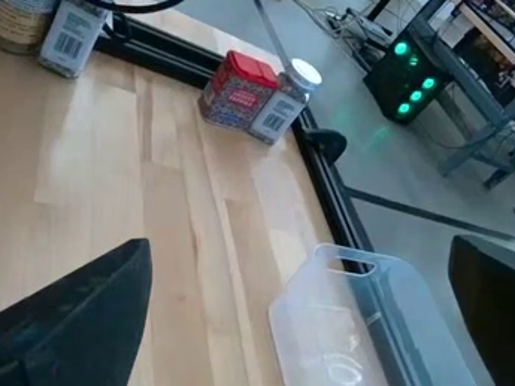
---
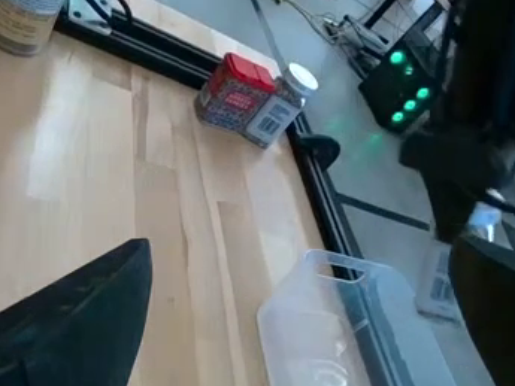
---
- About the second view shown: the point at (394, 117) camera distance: 3558 mm
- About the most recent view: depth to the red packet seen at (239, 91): 573 mm
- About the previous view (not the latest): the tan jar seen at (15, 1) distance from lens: 438 mm
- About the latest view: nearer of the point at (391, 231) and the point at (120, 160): the point at (120, 160)
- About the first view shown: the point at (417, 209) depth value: 2776 mm
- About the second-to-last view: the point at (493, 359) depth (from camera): 92 mm
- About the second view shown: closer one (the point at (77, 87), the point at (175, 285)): the point at (175, 285)
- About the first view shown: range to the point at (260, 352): 407 mm
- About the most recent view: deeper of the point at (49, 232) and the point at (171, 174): the point at (171, 174)
